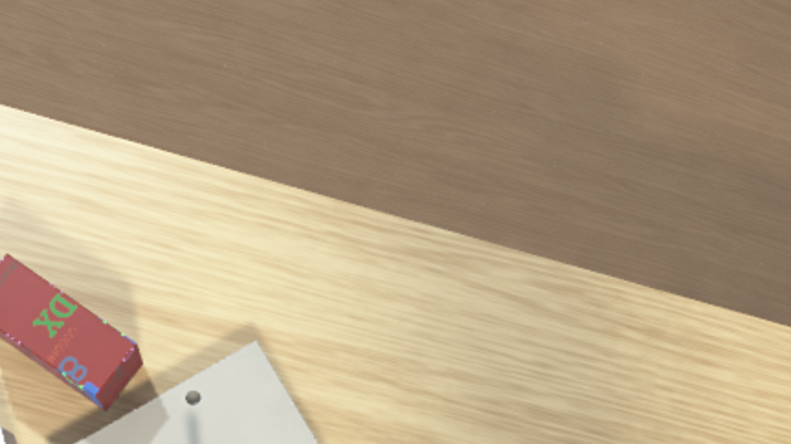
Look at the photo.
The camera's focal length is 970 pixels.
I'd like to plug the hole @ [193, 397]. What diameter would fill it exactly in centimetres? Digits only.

0.8

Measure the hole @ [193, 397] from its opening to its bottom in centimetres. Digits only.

0.6

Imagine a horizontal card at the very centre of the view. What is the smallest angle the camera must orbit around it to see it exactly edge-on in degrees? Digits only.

69

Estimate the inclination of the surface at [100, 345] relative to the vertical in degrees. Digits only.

90

